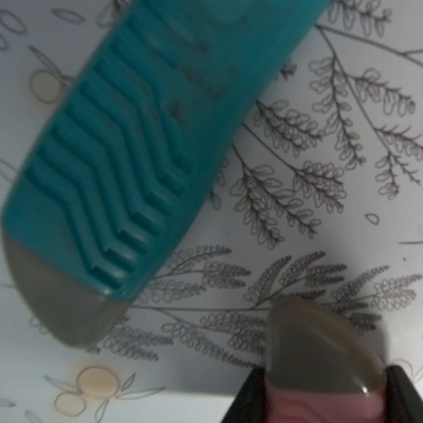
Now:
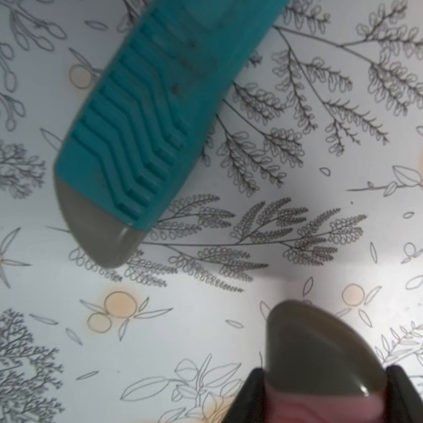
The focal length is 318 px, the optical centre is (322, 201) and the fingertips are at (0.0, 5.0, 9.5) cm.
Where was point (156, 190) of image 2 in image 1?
[145, 248]
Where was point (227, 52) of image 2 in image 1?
[252, 59]
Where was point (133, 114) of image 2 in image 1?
[113, 144]
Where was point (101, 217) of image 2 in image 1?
[67, 285]
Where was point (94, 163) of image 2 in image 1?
[57, 213]
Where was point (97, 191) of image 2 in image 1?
[62, 251]
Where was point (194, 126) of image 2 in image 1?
[201, 161]
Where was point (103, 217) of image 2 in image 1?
[70, 285]
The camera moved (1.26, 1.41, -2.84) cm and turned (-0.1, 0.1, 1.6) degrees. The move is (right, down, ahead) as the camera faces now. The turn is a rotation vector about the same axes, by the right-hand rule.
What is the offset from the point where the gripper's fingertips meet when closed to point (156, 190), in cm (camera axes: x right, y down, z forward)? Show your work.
In image 1: (145, 248)
Lens distortion: small
With the camera's turn undone = (145, 248) rotated by (0.1, -0.1, -1.6) degrees = (146, 252)
Parallax in y = 252 - 190 = 62 px
Pixels from centre = 252 - 201 = 51 px
Depth = (focal length * move down - pixels from centre * move ahead) / parallax = (318 * 1.41 - 51 * (-2.84)) / 62 = (448.38 - (-144.84)) / 62 = 593.22 / 62 = 9.6 cm
Right of the camera = (x - centre x) * depth / focal length = (156 - 322) * 9.6 / 318 = -5.0 cm
Down from the camera = (y - centre y) * depth / focal length = (190 - 201) * 9.6 / 318 = -0.3 cm
From the fingertips = (right, down, depth) - fingertips = (-5.0, -0.3, 9.6) - (0.0, 5.0, 9.5) = (-5.0, -5.3, 0.1) cm
Would closing now pinch that exact spot? no
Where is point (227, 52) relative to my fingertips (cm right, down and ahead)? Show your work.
In image 1: (252, 59)
Lens distortion: small
With the camera's turn undone = (252, 59) rotated by (0.1, -0.1, -1.6) degrees = (247, 60)
Parallax in x = 247 - 227 = 20 px
Pixels from centre = 247 - 322 = -75 px
Depth = (focal length * move right - pixels from centre * move ahead) / parallax = (318 * 1.26 - (-75) * (-2.84)) / 20 = (400.68 - 213) / 20 = 187.68 / 20 = 9.4 cm
Right of the camera: about -2.8 cm
Down from the camera: about -4.1 cm
From the fingertips = (right, down, depth) - fingertips = (-2.8, -4.1, 9.4) - (0.0, 5.0, 9.5) = (-2.8, -9.1, -0.1) cm
Would closing now pinch that exact spot? no
